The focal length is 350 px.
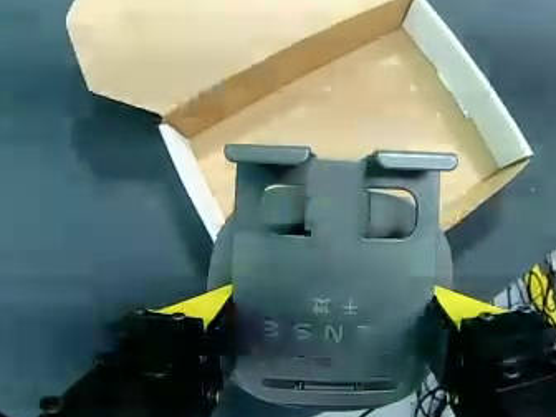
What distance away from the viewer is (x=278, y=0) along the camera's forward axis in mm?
189

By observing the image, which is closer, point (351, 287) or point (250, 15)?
point (351, 287)

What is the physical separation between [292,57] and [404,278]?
0.168 m

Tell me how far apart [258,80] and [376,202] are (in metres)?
0.152

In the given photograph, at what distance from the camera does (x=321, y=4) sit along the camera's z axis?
191 millimetres

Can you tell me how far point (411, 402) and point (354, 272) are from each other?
992 millimetres

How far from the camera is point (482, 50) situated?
8.96 inches

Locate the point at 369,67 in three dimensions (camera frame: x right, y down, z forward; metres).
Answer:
(0.065, -0.102, 0.232)

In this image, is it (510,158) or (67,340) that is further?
(67,340)

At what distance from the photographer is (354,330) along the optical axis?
92 mm

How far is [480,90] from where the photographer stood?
0.192m

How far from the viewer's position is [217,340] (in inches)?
3.63

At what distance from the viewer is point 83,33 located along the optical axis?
0.599 ft

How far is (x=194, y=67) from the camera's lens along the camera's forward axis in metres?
0.194

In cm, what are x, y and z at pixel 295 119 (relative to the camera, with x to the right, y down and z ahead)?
(1.1, -6.1, 23.4)

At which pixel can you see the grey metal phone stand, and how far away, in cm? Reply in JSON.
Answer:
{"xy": [328, 254], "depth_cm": 9.0}

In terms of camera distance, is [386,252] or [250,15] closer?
[386,252]

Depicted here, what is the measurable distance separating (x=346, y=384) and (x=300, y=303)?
0.032m
